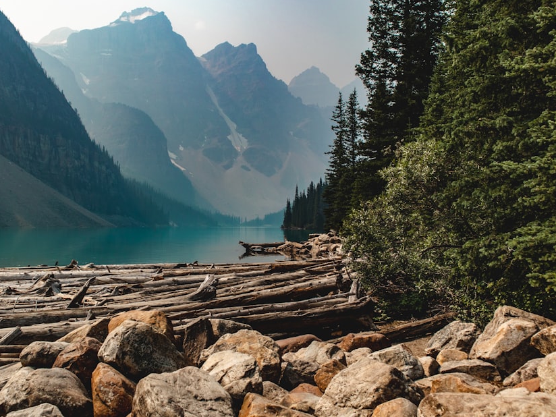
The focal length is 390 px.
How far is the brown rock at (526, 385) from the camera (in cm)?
584.4
